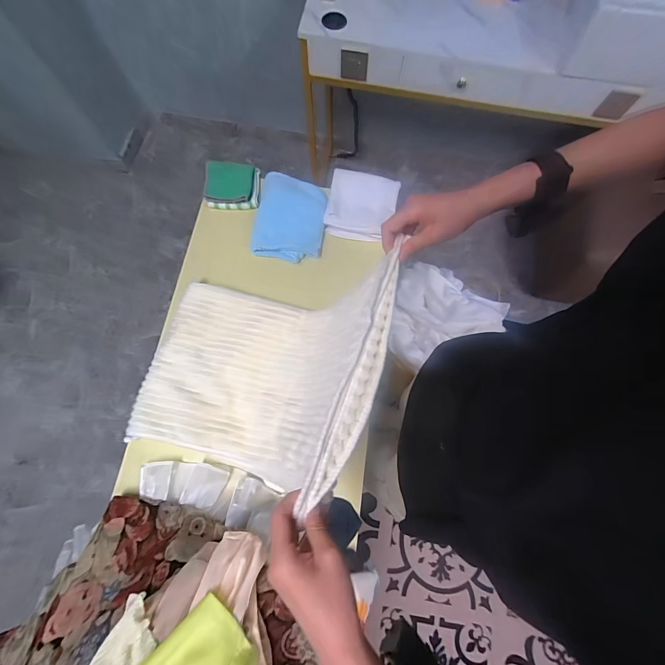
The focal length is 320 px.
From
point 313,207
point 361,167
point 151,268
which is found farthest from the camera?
point 361,167

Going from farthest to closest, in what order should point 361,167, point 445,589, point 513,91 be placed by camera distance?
point 361,167 > point 445,589 > point 513,91

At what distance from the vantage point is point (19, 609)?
47.42 inches

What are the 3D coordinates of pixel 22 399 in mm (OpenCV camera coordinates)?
(-1368, 296, 1484)

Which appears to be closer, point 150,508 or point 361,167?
point 150,508

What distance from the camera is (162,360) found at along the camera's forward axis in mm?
714

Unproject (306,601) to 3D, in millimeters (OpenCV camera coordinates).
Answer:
(-21, 228, 274)

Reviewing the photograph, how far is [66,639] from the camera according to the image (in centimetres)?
48.7

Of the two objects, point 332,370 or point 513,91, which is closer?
point 332,370

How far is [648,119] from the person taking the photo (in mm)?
343

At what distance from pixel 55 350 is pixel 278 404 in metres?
1.506

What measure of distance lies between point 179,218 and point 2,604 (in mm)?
1746

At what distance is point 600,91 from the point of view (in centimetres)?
98.6

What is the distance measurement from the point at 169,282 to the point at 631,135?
1.780 metres

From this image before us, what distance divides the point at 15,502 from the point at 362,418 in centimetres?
175.2

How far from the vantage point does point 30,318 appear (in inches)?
64.44

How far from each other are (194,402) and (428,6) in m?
1.411

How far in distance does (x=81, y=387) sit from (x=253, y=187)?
4.212 ft

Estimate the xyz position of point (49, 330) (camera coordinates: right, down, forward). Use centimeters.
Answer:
(-136.3, -1.0, 161.9)

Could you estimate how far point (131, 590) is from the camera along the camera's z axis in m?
0.514

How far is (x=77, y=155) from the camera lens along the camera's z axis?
1836 mm

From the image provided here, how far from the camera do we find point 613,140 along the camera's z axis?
361 mm

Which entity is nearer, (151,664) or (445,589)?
(151,664)
